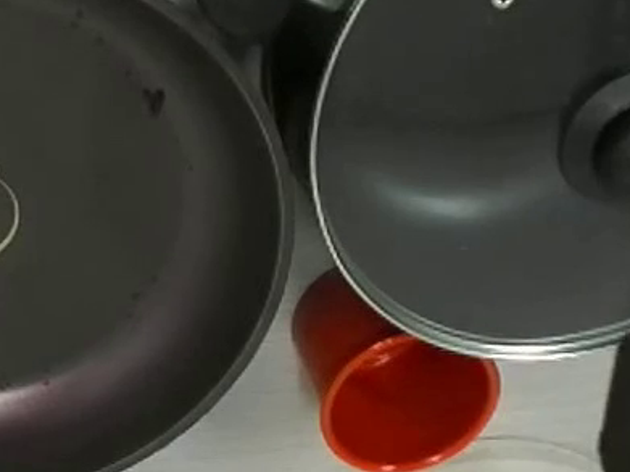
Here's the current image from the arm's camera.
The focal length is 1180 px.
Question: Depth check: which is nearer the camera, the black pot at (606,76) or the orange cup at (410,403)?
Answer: black pot

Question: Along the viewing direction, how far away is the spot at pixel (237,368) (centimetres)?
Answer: 62.8

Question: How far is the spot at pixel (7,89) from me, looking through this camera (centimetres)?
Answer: 56.8

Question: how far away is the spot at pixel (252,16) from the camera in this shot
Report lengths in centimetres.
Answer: 52.5

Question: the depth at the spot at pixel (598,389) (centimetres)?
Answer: 76.1

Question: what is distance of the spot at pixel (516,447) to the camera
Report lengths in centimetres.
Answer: 76.8

